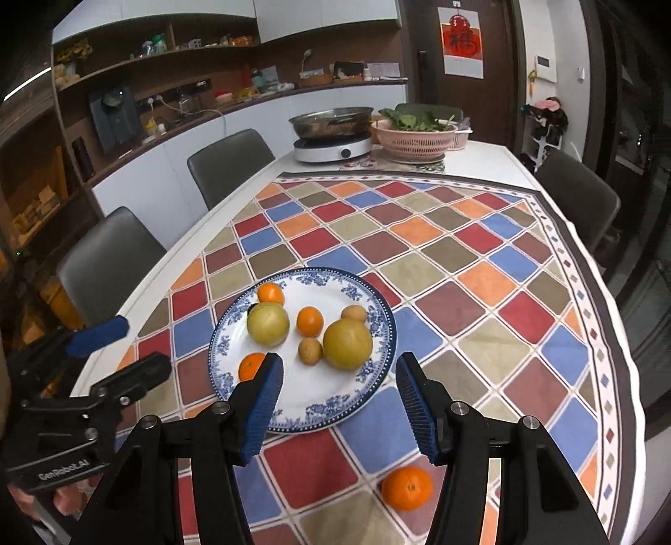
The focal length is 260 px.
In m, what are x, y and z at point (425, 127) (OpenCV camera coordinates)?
(0.259, -0.488, 0.639)

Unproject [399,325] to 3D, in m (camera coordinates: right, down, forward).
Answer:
(0.069, 0.042, 0.288)

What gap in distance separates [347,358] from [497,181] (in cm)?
61.5

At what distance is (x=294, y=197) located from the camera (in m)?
0.568

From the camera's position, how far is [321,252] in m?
0.403

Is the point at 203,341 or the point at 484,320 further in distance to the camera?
the point at 203,341

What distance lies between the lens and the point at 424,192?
514 millimetres

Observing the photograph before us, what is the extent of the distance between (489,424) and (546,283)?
0.350 metres

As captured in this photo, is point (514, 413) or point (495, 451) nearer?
point (495, 451)

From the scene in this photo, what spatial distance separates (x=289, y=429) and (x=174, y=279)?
14.40 inches

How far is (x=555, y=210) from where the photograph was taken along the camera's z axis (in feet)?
1.419

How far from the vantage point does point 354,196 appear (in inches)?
20.78

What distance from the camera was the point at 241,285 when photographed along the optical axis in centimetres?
37.6

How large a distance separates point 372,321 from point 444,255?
6.56 inches

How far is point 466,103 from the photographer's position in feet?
5.093

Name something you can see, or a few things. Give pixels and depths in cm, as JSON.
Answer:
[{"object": "green apple", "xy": [268, 323], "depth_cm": 26.3}, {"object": "blue-and-white plate", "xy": [335, 411], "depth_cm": 21.6}, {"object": "yellow-green pear", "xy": [347, 345], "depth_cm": 23.2}]

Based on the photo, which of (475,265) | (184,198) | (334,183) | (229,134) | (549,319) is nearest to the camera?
(549,319)

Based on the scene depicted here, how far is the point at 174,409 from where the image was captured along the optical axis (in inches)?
9.36
